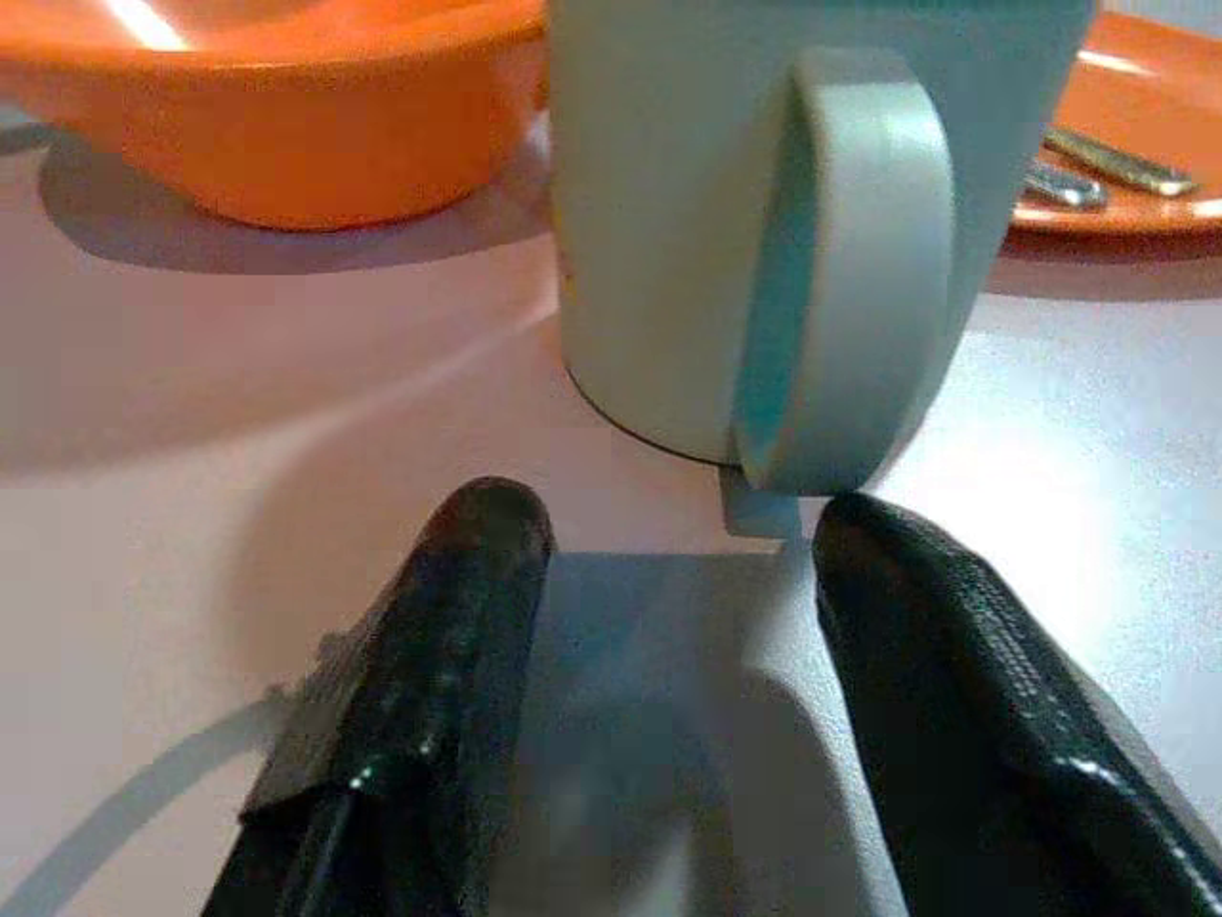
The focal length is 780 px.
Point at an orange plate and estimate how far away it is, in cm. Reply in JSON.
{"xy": [1142, 90], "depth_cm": 24.9}
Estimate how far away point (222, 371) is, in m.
0.151
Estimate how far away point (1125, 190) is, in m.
0.205
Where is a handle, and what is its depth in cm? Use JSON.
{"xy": [850, 310], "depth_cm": 7.9}
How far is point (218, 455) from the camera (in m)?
0.134
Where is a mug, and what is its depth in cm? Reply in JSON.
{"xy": [749, 180], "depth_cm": 10.0}
